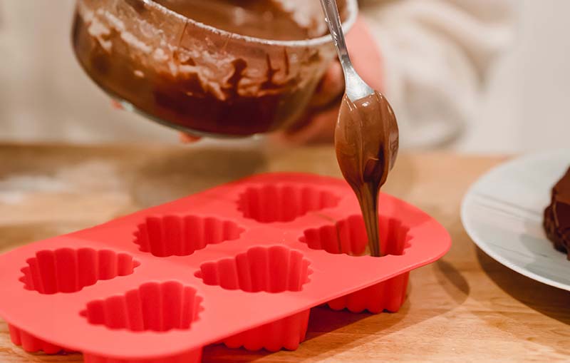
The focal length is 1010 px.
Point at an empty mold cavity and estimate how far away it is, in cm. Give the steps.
Pixel: (147, 308)
Edges: (80, 314), (200, 302)
Apparent span = sqrt((200 - 80)^2 + (314 - 302)^2) = 121 px
True span: about 6.8 cm
Depth = focal length * true span / apparent span = 1010 * 6.8 / 121 = 56.8 cm
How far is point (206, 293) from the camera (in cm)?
55.8
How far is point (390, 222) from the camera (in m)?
0.658
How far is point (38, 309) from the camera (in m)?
0.539
